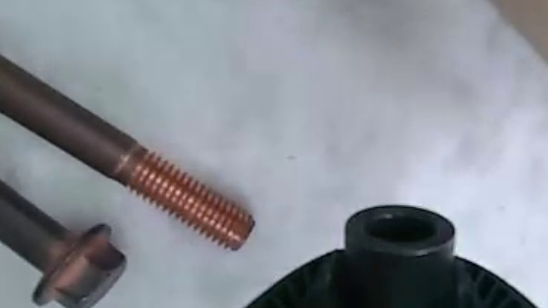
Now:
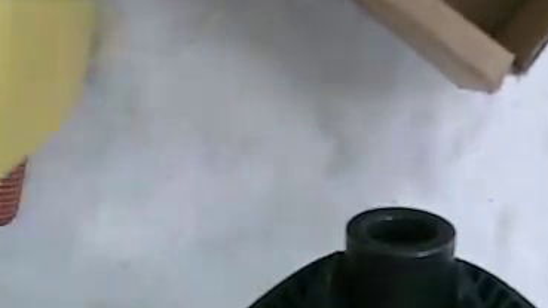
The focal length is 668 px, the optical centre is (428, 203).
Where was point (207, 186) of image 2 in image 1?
[324, 171]
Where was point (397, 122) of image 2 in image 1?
[515, 133]
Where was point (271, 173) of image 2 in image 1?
[387, 166]
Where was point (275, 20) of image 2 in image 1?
[414, 18]
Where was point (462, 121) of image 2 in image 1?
out of view
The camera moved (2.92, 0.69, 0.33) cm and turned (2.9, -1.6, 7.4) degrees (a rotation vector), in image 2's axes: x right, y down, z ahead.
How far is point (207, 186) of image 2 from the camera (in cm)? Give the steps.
Match in image 1: (324, 171)
Lens distortion: small
Without the rotation = (324, 171) rotated by (-2.9, 1.6, -7.4) degrees = (342, 217)
Parallax in x = 342 − 207 = 135 px
Pixels from centre = 342 − 428 = -86 px
Depth = (focal length × move right − pixels from centre × move ahead) / parallax = (668 × 2.92 − (-86) × 0.33) / 135 = (1950.56 − (-28.38)) / 135 = 1978.94 / 135 = 14.7 cm
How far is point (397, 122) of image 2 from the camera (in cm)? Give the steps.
Match in image 1: (515, 133)
Lens distortion: small
Without the rotation = (515, 133) rotated by (-2.9, 1.6, -7.4) degrees = (526, 155)
Parallax in x = 526 − 397 = 129 px
Pixels from centre = 526 − 428 = 98 px
Depth = (focal length × move right − pixels from centre × move ahead) / parallax = (668 × 2.92 − 98 × 0.33) / 129 = (1950.56 − 32.34) / 129 = 1918.22 / 129 = 14.9 cm
